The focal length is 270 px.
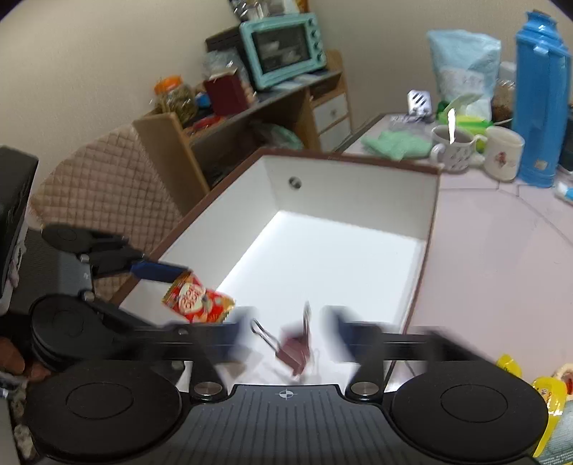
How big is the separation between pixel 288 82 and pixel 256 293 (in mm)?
965

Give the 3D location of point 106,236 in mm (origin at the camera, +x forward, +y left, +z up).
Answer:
(182, 148, 10)

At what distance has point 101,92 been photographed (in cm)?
69.0

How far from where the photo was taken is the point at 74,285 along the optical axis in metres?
0.12

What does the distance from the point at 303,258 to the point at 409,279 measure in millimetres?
141

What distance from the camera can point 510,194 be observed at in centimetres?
34.9

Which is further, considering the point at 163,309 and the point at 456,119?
the point at 456,119

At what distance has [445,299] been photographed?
0.878 feet

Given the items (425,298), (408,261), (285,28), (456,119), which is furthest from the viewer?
(285,28)

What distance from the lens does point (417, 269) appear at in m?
0.30

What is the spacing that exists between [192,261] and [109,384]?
0.877 ft

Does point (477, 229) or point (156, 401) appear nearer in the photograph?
point (156, 401)

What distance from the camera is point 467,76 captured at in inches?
16.43

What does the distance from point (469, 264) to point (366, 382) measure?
0.31 metres

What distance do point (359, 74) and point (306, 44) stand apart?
0.29 meters

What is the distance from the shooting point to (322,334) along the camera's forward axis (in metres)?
0.28

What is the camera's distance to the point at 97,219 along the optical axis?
681mm

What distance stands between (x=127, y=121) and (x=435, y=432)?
1.15 m

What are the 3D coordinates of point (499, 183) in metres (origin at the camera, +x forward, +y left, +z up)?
(0.375, -0.397, 0.122)

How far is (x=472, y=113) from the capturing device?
42.8 cm

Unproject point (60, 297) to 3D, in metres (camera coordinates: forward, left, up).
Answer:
(0.107, 0.126, -0.027)

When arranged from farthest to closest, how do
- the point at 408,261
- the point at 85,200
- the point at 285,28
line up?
the point at 285,28
the point at 85,200
the point at 408,261

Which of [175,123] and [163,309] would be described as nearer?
[163,309]
